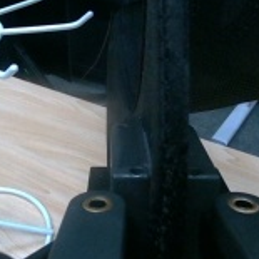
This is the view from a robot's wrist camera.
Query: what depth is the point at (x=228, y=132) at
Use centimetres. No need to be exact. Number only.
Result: 153
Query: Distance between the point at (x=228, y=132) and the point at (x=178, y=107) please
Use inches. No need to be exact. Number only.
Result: 60
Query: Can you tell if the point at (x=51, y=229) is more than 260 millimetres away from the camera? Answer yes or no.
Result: yes
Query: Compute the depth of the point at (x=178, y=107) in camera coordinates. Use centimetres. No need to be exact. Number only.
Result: 7
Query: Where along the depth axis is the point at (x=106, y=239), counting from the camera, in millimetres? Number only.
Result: 63
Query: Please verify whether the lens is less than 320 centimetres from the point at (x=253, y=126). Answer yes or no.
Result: yes
